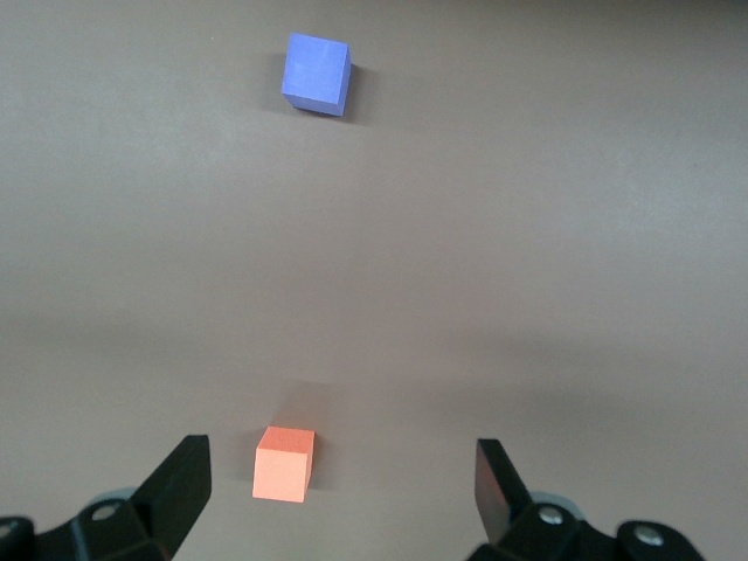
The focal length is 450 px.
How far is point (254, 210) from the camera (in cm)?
53.5
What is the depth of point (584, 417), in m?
0.575
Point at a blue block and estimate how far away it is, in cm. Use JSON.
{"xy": [318, 63], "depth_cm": 45.8}
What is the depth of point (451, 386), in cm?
56.9
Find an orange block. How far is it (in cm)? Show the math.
Location: (284, 449)
Edge pixels: (279, 499), (286, 428)
Span in pixels = sqrt((286 - 279)^2 + (499 - 428)^2) = 71 px
True span: about 8.2 cm
Depth = focal length * true span / span in pixels = 450 * 8.2 / 71 = 52.0 cm
